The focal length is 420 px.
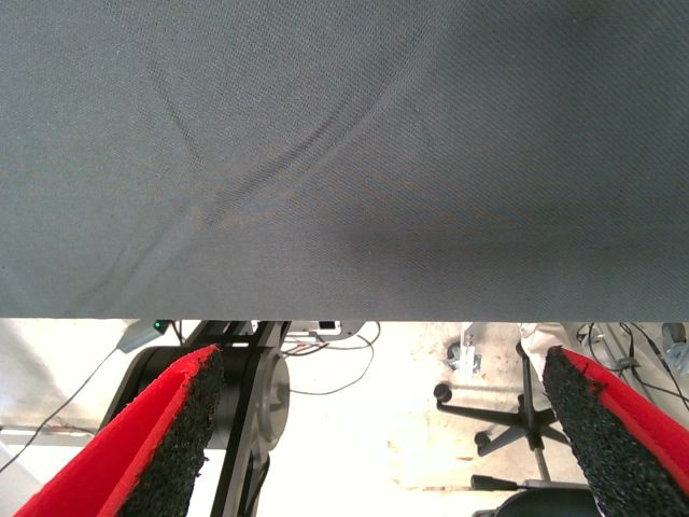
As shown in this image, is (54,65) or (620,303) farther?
(620,303)

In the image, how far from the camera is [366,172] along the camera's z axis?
13.8cm

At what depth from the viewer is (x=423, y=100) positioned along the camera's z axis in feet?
0.401

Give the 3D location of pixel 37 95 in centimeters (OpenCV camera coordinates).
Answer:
(-9.7, -5.4, 12.8)

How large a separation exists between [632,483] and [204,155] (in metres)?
0.139

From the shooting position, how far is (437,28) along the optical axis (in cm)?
11.0

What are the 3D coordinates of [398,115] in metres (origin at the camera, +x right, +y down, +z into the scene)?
(0.015, -0.046, 0.125)

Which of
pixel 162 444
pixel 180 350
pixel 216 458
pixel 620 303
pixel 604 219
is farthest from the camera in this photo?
pixel 180 350

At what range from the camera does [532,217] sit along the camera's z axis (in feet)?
0.470

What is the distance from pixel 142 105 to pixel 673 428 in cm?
15.4

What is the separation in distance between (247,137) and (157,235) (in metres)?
0.057

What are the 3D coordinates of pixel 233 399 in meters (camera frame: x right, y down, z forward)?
(-0.127, 0.146, 0.457)

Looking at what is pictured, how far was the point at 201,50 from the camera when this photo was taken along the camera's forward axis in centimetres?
11.7

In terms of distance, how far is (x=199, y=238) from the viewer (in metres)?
0.158

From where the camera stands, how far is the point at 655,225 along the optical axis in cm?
14.2

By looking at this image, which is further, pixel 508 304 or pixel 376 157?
pixel 508 304

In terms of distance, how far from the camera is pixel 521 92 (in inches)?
4.67

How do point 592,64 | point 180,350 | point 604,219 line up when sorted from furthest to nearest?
point 180,350 > point 604,219 > point 592,64

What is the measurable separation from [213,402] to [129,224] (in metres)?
0.094

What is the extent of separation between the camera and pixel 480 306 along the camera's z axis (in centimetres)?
16.9

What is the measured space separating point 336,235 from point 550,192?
75 millimetres

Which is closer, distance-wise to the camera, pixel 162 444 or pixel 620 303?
pixel 162 444

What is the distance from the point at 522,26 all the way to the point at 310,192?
7.8cm
